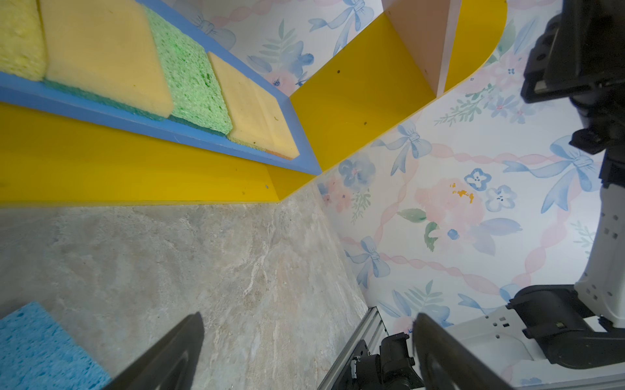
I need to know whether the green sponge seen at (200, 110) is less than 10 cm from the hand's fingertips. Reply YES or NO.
NO
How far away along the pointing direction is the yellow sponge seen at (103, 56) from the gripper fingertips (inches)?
4.7 in along the approach axis.
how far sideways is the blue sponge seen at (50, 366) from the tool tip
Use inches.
I'd say 7.8 in to the left.
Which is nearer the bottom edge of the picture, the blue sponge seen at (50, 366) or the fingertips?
The blue sponge seen at (50, 366) is closer to the bottom edge than the fingertips.
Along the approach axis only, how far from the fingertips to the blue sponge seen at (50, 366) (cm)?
Roughly 3.9 cm ahead of the tips.
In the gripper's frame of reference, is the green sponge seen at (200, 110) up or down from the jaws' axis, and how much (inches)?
The TCP, moving up or down in the tool frame to center on the green sponge seen at (200, 110), needs to go 2.6 in up.
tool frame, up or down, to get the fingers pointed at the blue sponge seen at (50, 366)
For pointing at the blue sponge seen at (50, 366), the required vertical shift in gripper coordinates is down.
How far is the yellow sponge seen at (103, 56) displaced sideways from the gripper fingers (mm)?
140 mm to the left to line up with the yellow sponge seen at (103, 56).
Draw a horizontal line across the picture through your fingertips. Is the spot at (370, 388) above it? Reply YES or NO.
NO.
